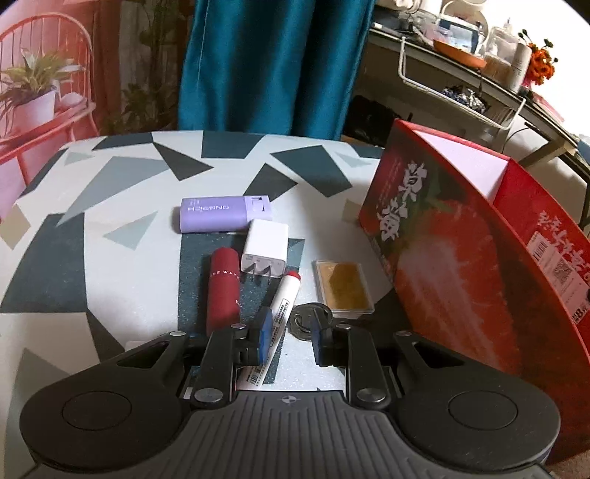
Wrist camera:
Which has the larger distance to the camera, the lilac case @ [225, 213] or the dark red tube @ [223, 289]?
The lilac case.

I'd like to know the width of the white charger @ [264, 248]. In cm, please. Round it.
3 centimeters.

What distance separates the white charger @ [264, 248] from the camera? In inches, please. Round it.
9 inches.

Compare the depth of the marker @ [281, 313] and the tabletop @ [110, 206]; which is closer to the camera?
The marker.

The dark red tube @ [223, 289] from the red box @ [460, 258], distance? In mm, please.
164 millimeters.

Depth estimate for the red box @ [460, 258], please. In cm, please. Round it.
16 centimeters.

